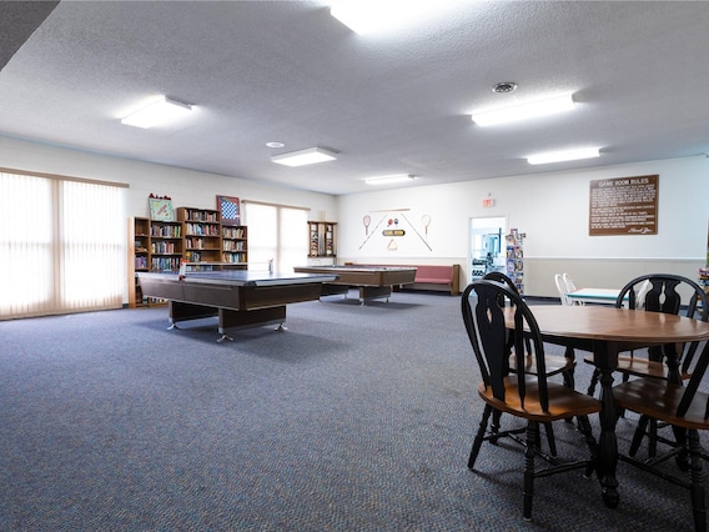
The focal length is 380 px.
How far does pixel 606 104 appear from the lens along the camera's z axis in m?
4.85

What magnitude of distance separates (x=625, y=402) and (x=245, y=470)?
6.09 feet

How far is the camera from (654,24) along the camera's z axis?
316cm

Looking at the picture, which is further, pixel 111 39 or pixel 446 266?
pixel 446 266

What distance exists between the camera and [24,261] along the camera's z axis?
21.0 ft

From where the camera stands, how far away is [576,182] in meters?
8.68

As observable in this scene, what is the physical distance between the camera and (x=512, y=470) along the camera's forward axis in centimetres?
197

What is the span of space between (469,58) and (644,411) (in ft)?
10.7

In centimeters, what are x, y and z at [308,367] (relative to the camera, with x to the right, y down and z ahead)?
(-44, 98, 369)

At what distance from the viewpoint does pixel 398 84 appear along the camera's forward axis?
13.9ft

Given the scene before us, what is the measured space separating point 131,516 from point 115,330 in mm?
4543

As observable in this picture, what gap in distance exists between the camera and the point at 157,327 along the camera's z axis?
561cm

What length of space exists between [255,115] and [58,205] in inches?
171

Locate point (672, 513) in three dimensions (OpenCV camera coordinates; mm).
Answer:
(1345, 1051, 1645)

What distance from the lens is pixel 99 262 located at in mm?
7333

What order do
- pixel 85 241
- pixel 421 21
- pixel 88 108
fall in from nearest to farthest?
1. pixel 421 21
2. pixel 88 108
3. pixel 85 241

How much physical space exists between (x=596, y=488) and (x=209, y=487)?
5.99 ft

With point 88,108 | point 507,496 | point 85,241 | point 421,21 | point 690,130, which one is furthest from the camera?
point 85,241

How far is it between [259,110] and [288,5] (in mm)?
2282

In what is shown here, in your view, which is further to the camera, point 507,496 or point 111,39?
point 111,39

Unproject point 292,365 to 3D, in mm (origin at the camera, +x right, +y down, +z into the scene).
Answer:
(-614, 981, 3771)

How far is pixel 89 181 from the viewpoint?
7.08 meters

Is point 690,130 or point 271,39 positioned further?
point 690,130
